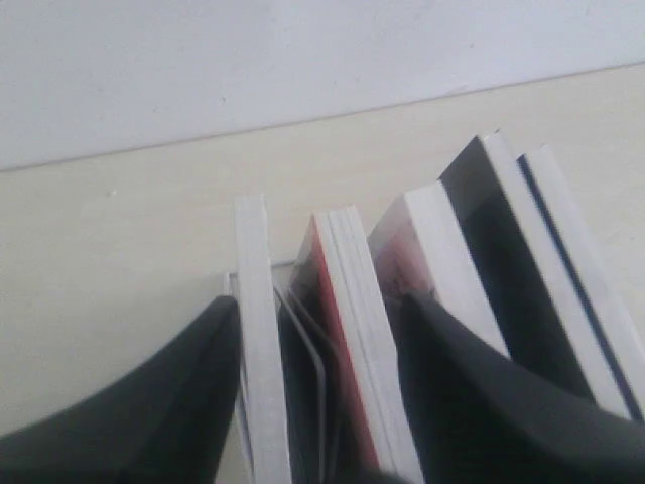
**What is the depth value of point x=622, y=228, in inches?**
Roughly 17.5 inches from the viewpoint.

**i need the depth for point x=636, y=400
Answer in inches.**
Point x=636, y=400 sits about 7.0 inches away.

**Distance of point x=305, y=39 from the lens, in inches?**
Close to 13.8 inches.

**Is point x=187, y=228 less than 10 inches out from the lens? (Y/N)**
N

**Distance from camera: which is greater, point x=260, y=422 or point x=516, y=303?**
That would be point x=516, y=303.

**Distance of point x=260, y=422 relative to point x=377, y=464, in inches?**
Straight line: 1.6 inches.

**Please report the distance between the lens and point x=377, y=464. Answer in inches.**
Around 6.3 inches.

